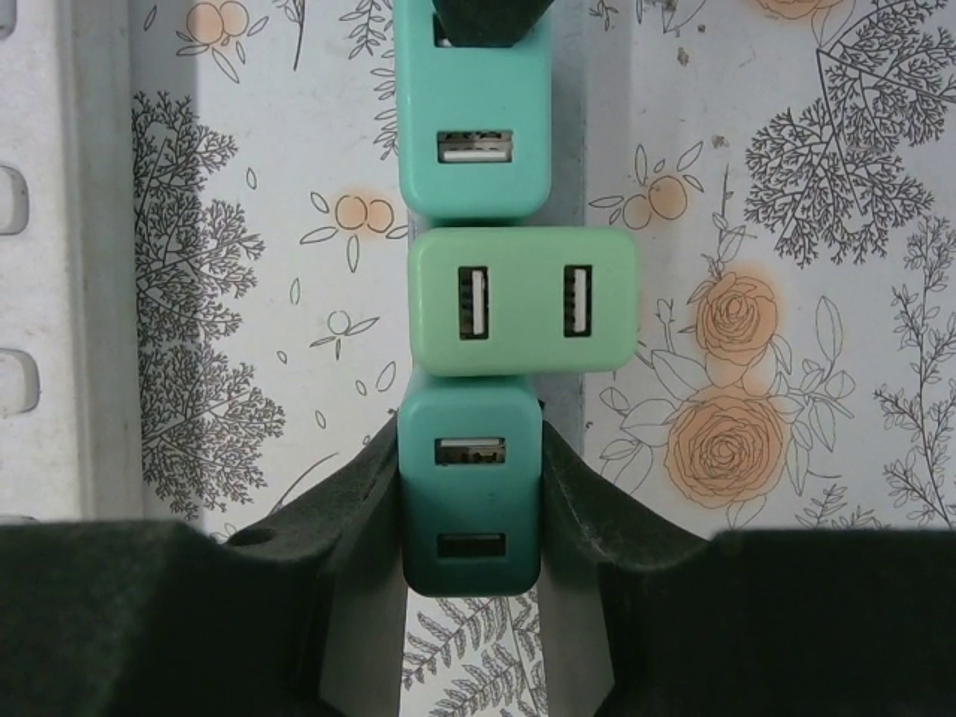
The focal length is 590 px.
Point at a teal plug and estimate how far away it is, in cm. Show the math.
Pixel: (475, 142)
Edges: (398, 111), (550, 111)
Span in pixels = 550 - 398 = 152 px
Actual span ~ 2.5 cm
Depth = focal length * actual span / span in pixels = 590 * 2.5 / 152 = 9.7 cm
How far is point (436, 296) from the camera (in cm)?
9.9
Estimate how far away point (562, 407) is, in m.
0.180
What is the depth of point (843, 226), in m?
0.177
